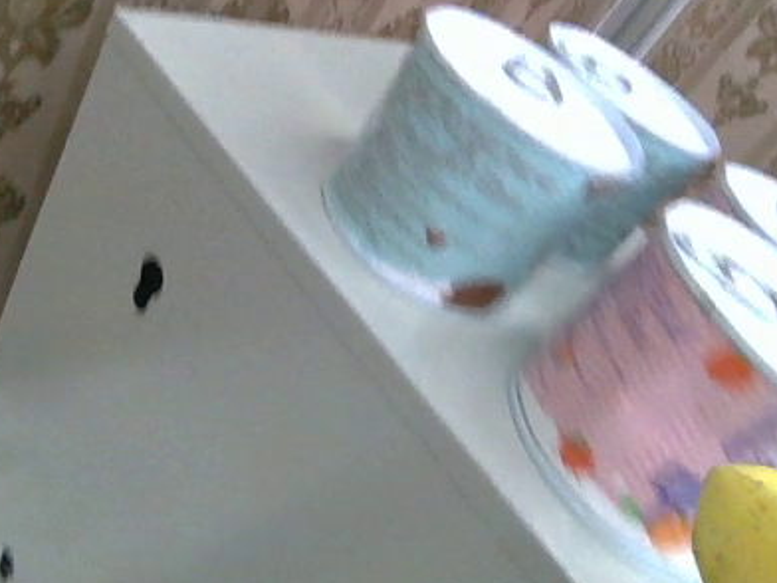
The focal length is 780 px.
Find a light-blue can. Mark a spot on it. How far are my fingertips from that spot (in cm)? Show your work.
Where the fingertips would meet: at (309, 511), depth: about 9.4 cm
Light-blue can: at (474, 167), depth: about 20.1 cm
Forward = object depth - fingertip depth = 20.1 - 9.4 = 10.7 cm
Right of the fingertips: about 4.5 cm
Down from the fingertips: about -5.0 cm
Distance = sqrt(forward^2 + right^2 + down^2) = sqrt(10.7^2 + 4.5^2 + (-5.0)^2) = 12.6 cm
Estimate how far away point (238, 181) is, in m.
0.24
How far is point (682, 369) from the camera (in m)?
0.17
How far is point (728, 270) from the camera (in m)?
0.19
